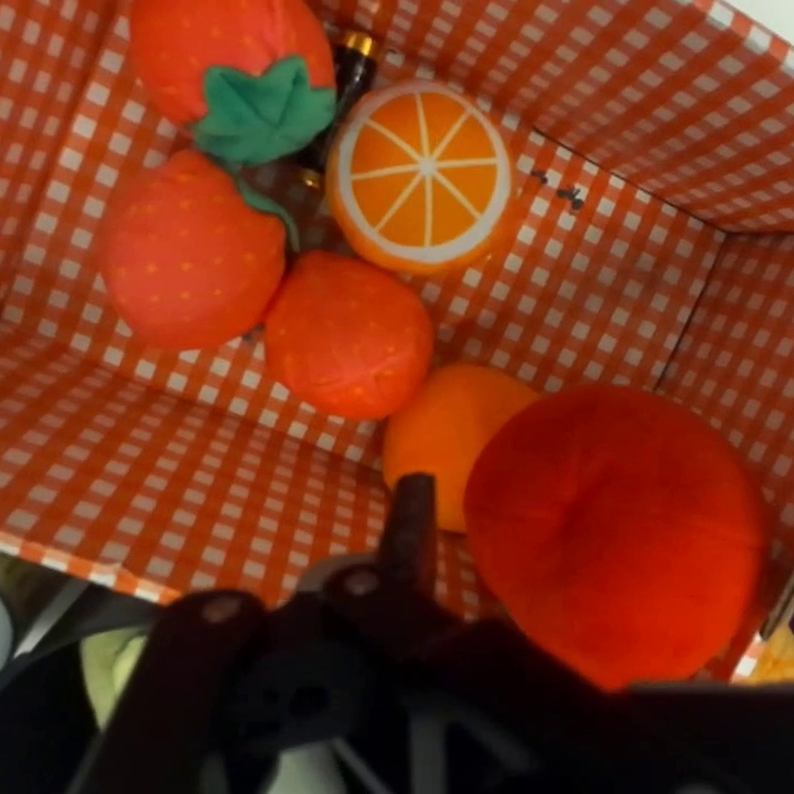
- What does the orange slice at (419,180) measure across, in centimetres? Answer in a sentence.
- The real-world width of the orange slice at (419,180) is close to 5.3 cm.
